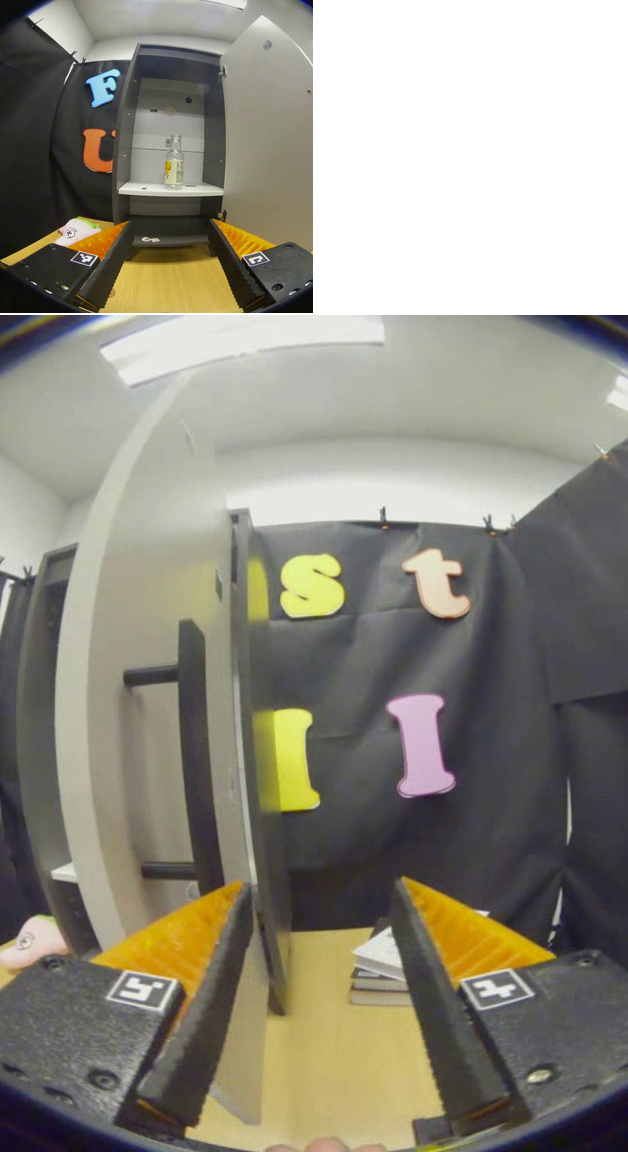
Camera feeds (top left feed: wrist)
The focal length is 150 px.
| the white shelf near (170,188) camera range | 18 in |
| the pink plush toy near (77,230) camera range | 20 in |
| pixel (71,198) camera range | 34 in |
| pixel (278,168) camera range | 9 in |
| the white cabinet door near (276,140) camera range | 9 in |
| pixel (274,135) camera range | 9 in |
